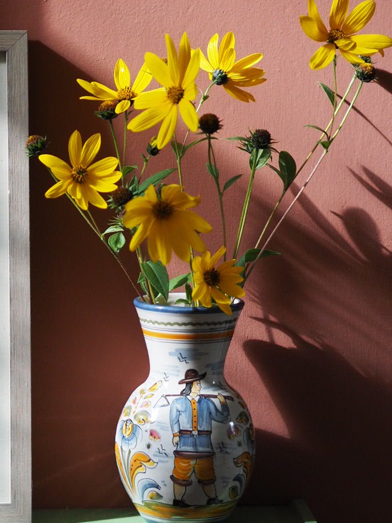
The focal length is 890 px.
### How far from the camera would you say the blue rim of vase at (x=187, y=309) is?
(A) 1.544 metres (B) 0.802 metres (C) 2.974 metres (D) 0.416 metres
(B) 0.802 metres

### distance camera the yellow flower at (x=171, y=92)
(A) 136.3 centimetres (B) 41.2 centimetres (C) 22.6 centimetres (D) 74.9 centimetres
(D) 74.9 centimetres

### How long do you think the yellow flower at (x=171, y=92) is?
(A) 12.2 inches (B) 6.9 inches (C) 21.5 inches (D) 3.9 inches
(D) 3.9 inches

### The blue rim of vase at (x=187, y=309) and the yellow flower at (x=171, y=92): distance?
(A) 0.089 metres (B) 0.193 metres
(B) 0.193 metres

